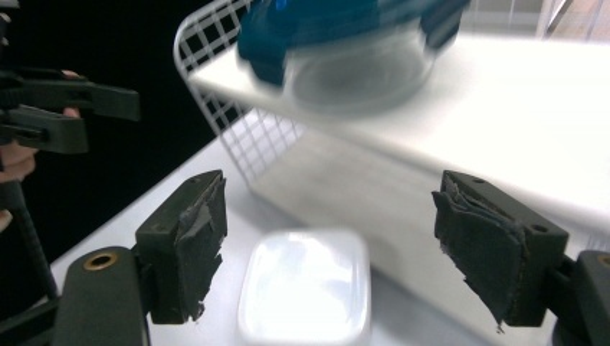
(1) What depth would a depth sensor at the camera report for the dish at x=305, y=286?
Solution: The image puts the dish at x=305, y=286 at a depth of 11.6 inches.
(2) What's the distance from my viewpoint to the point at x=471, y=121?
Solution: The point at x=471, y=121 has a depth from the camera of 7.6 inches.
(3) Using depth, how far is the dish at x=305, y=286 from the point at x=66, y=146?
Solution: A straight line from the dish at x=305, y=286 to the point at x=66, y=146 would be 8.6 inches long.
(4) How far away from the viewer does the point at x=505, y=219 sit?
Solution: Seen from the camera, the point at x=505, y=219 lies at a depth of 2.7 inches.
